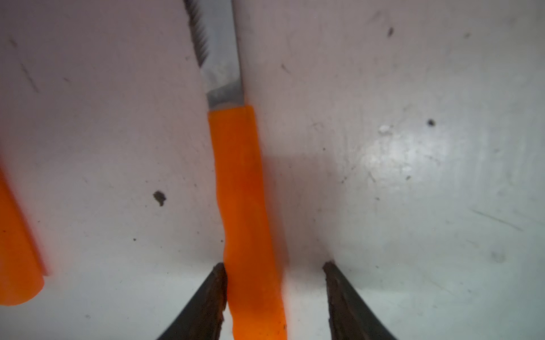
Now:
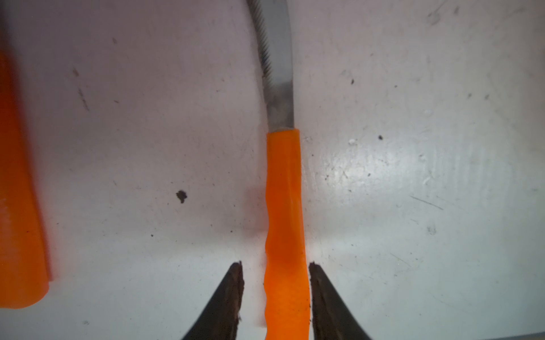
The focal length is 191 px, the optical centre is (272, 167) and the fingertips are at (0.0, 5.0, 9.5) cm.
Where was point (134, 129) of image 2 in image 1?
[94, 115]
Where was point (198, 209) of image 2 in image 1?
[181, 213]
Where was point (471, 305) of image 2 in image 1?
out of view
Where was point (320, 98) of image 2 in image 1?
[335, 63]
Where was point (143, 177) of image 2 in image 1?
[113, 174]
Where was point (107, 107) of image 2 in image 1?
[57, 87]
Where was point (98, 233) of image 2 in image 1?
[80, 233]
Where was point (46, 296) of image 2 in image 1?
[43, 291]
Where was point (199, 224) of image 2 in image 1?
[184, 230]
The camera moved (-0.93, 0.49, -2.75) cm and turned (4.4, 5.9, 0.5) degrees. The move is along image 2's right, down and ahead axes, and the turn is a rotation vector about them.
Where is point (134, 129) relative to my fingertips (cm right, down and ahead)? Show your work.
Match in image 1: (94, 115)
Lens distortion: small
With the camera's turn undone = (94, 115) rotated by (-4.4, -5.9, -0.5) degrees = (57, 127)
Shift in x = 57 - 134 = -77 px
Pixels from centre = 57 - 272 = -215 px
Depth = (focal length * move right - pixels from centre * move ahead) / shift = (191 * (-0.93) - (-215) * (-2.75)) / (-77) = (-177.63 - 591.25) / (-77) = -768.88 / (-77) = 10.0 cm
Right of the camera = (x - centre x) * depth / focal length = (134 - 272) * 10.0 / 191 = -7.2 cm
Down from the camera = (y - centre y) * depth / focal length = (129 - 167) * 10.0 / 191 = -2.0 cm
Offset = (right, down, depth) - fingertips = (-7.2, -2.0, 10.0) - (0.0, 5.0, 9.5) = (-7.2, -7.0, 0.5) cm
Between the fingers? no
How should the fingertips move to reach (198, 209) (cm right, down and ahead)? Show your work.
Match in image 1: (181, 213)
Lens distortion: small
With the camera's turn undone = (181, 213) rotated by (-4.4, -5.9, -0.5) degrees = (154, 233)
Shift in x = 154 - 198 = -44 px
Pixels from centre = 154 - 272 = -118 px
Depth = (focal length * move right - pixels from centre * move ahead) / shift = (191 * (-0.93) - (-118) * (-2.75)) / (-44) = (-177.63 - 324.5) / (-44) = -502.13 / (-44) = 11.4 cm
Right of the camera = (x - centre x) * depth / focal length = (198 - 272) * 11.4 / 191 = -4.4 cm
Down from the camera = (y - centre y) * depth / focal length = (209 - 167) * 11.4 / 191 = 2.5 cm
Offset = (right, down, depth) - fingertips = (-4.4, 2.5, 11.4) - (0.0, 5.0, 9.5) = (-4.4, -2.5, 1.9) cm
Between the fingers? no
